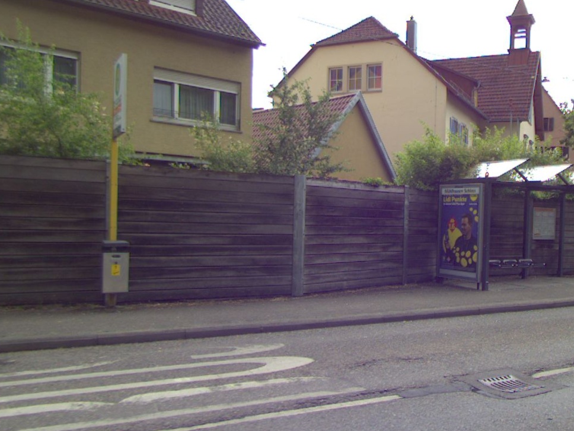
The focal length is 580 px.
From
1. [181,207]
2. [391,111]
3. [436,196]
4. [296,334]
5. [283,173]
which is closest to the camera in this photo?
[296,334]

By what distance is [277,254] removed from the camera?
1032cm

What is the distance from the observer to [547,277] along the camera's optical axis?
1335cm

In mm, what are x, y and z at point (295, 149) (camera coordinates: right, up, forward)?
(169, 1103, 10312)

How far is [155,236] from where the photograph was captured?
9.45 meters

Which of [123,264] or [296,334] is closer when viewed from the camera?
[296,334]

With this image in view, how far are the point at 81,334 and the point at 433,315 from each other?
5.08 m

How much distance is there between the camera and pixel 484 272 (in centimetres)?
1419

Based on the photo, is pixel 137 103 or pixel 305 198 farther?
pixel 137 103

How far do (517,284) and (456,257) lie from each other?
1.41 metres

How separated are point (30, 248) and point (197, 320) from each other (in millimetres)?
2759

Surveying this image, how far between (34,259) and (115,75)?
276 centimetres

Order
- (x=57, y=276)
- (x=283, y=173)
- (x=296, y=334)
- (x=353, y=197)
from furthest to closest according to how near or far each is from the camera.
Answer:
(x=353, y=197), (x=283, y=173), (x=57, y=276), (x=296, y=334)

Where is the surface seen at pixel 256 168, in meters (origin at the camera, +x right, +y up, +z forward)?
(-0.48, 0.76, 10.05)

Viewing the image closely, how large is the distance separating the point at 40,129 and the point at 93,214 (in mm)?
1583

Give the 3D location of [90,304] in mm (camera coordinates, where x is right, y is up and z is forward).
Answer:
(-2797, -1236, 8933)

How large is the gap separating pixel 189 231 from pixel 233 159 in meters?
1.61

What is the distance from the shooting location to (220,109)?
1943 centimetres

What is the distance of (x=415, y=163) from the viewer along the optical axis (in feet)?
43.5

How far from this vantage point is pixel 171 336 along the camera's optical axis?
749 centimetres

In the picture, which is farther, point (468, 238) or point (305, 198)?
point (468, 238)

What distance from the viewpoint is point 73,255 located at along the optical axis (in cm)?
902

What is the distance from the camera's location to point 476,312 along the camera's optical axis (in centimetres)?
942
